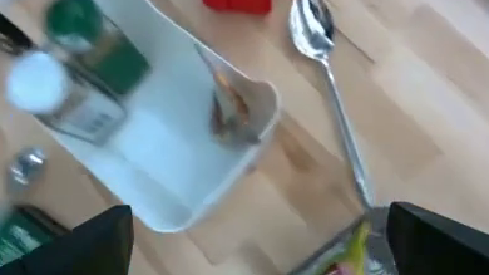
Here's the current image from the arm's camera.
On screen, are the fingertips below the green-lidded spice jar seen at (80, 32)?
yes
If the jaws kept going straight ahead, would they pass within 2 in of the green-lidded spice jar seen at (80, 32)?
no
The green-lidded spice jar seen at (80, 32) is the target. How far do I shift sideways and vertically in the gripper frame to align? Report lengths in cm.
12.2 cm left, 3.6 cm up
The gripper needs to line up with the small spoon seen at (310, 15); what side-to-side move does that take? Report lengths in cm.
6.1 cm right
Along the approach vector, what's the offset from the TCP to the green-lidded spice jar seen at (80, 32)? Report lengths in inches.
8.5 in
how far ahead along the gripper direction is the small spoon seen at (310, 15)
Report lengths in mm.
297 mm
